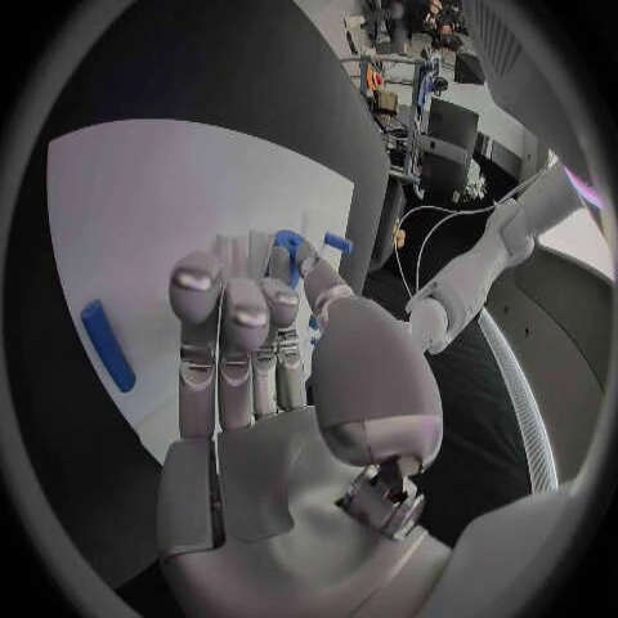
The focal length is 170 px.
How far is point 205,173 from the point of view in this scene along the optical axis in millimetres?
97

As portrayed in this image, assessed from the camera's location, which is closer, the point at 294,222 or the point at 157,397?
the point at 157,397

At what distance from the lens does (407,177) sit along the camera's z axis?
87.9 centimetres

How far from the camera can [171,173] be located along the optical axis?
7.8cm

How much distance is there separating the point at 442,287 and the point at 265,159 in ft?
1.16

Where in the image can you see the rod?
(107, 343)

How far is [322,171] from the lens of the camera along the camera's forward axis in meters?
0.21

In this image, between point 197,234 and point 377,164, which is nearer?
point 197,234

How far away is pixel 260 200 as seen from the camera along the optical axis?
0.15 metres

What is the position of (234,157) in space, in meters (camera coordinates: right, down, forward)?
(-0.056, -0.095, 0.110)

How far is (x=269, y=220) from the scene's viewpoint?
0.16 m

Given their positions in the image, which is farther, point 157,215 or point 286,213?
point 286,213

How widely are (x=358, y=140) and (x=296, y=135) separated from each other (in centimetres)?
19.6

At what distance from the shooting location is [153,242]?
84 millimetres

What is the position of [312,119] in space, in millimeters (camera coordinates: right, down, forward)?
(7, -179, 159)

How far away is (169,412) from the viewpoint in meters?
0.12

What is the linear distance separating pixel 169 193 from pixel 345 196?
0.29 meters

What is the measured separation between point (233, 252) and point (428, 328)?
1.083 ft
